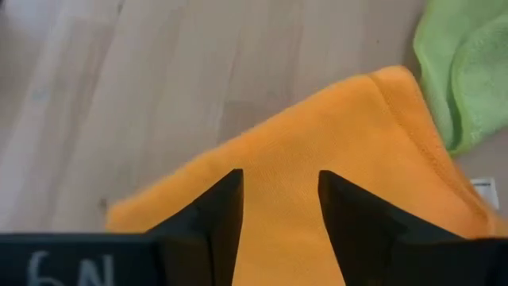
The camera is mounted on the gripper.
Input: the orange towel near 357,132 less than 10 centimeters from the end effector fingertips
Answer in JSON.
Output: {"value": true}
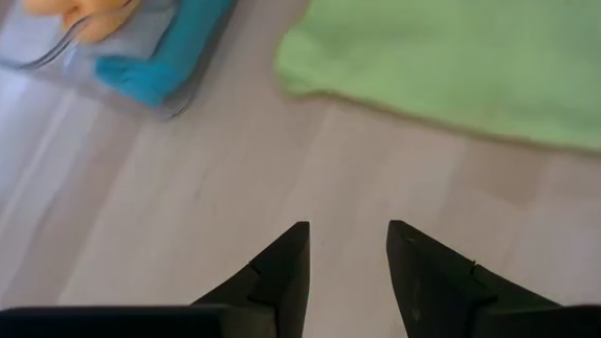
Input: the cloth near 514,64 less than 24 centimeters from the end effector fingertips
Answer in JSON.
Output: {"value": true}
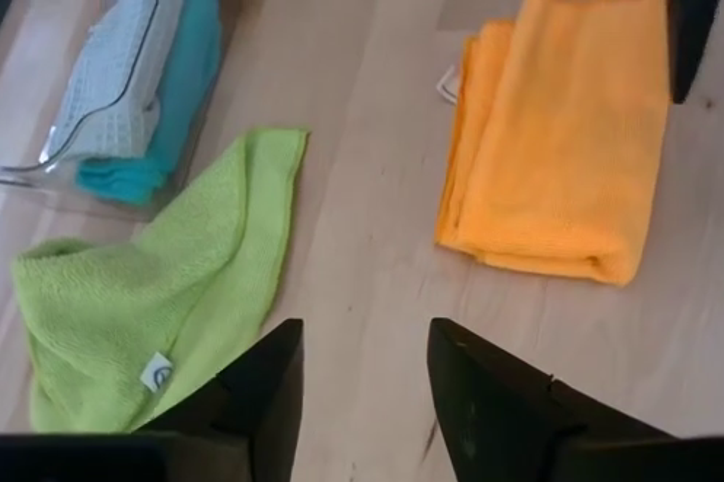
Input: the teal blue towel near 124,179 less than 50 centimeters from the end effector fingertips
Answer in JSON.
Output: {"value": true}
